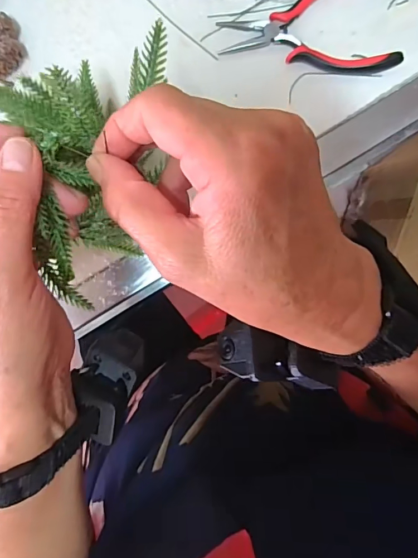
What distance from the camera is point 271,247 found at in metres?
0.143

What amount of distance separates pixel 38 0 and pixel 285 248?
338 millimetres

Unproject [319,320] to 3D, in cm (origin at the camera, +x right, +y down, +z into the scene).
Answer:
(4.4, 1.5, 16.8)

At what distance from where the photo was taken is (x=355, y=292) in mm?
173

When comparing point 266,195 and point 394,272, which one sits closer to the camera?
point 266,195

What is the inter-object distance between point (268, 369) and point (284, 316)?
55 mm

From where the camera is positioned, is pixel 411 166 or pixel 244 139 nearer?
pixel 244 139

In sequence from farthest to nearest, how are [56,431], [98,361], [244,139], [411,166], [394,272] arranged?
[411,166]
[98,361]
[56,431]
[394,272]
[244,139]

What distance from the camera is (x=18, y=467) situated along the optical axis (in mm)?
195

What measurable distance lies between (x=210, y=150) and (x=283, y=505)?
8.30 inches

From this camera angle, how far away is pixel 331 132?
31.7 centimetres

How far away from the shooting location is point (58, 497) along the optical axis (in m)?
0.232

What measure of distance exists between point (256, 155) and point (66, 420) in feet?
0.549

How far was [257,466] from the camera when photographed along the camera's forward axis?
0.272 m

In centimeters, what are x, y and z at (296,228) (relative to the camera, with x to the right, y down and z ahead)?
(3.1, -1.9, 14.5)

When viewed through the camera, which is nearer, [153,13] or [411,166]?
[153,13]

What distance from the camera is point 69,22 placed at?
1.040 feet

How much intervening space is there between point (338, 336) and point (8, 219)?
14.2 centimetres

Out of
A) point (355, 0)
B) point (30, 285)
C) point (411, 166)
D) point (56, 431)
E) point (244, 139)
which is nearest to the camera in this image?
point (244, 139)

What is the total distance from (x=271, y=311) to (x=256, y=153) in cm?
6.2

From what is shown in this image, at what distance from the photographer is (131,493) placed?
0.985 feet

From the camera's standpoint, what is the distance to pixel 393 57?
0.303m

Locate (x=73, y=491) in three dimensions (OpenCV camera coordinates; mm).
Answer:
(-77, 117, 242)
